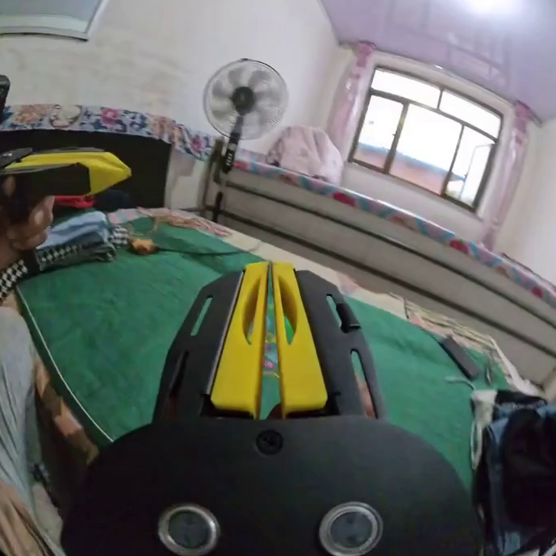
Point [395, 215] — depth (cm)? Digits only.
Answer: 133.8
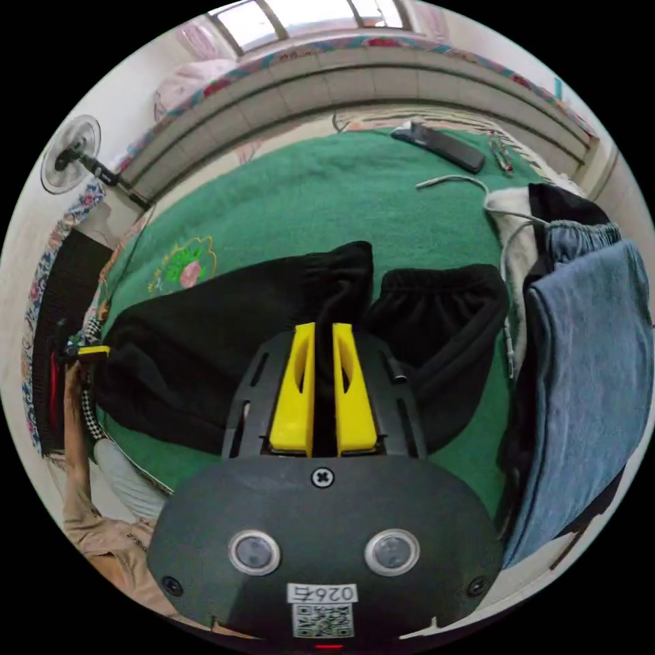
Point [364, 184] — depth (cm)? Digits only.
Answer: 25.9
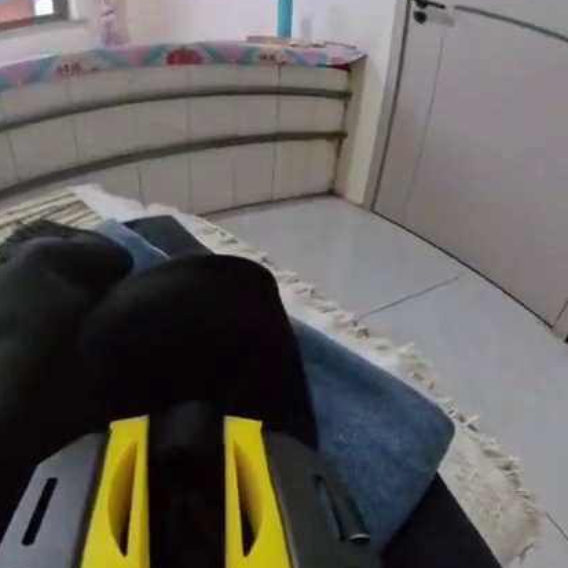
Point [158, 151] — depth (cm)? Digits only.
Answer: 160.3
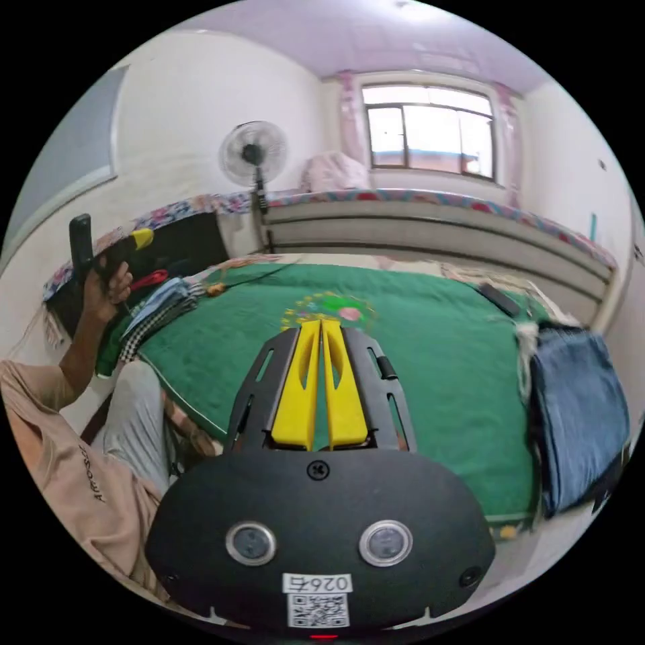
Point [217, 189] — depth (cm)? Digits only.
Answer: 119.4
